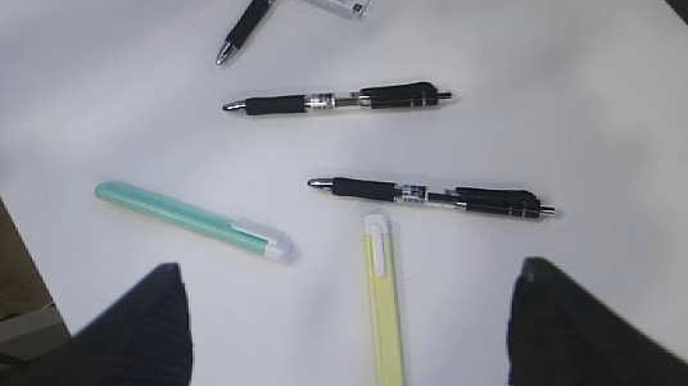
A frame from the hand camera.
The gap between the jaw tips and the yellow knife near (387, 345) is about two hundred forty-eight millimetres.
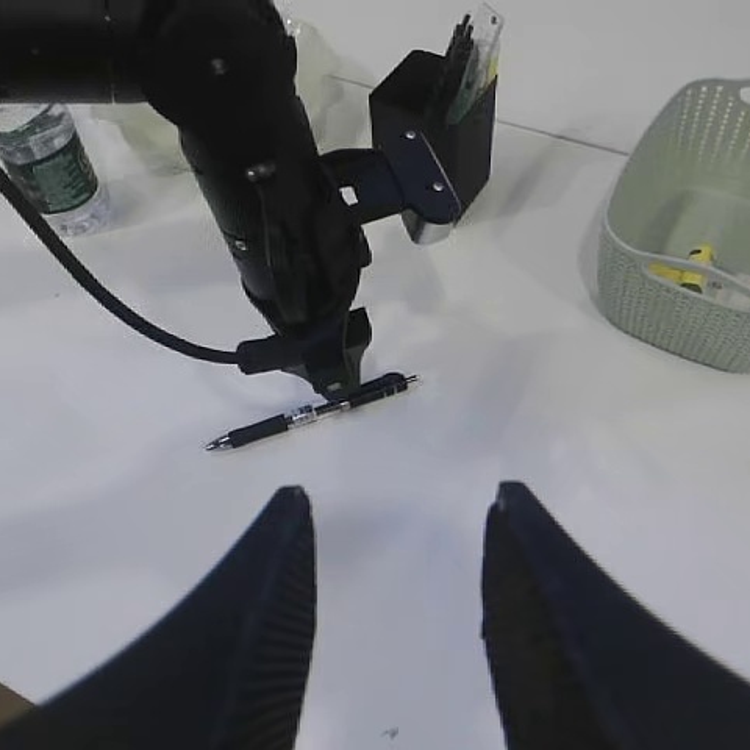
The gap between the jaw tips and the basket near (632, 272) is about four hundred three millimetres.
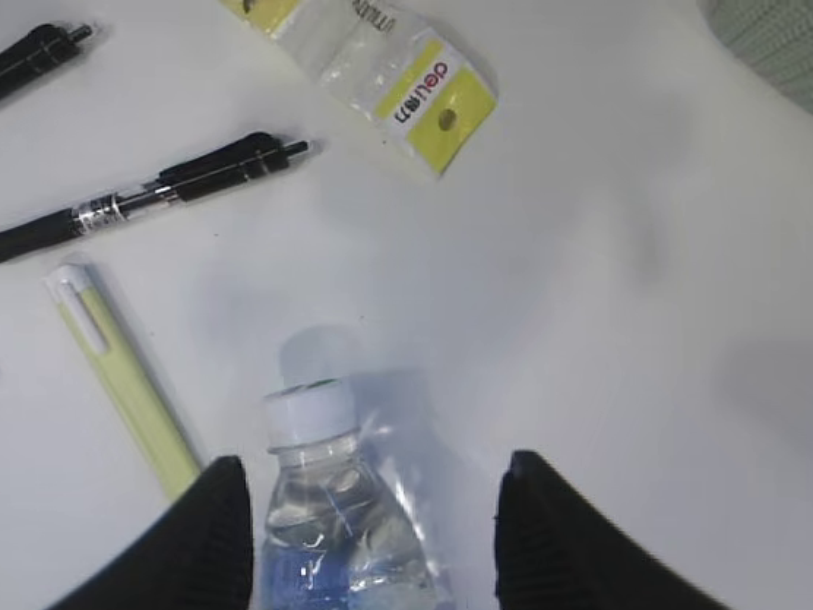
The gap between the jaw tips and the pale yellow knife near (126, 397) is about one hundred eighty millimetres.
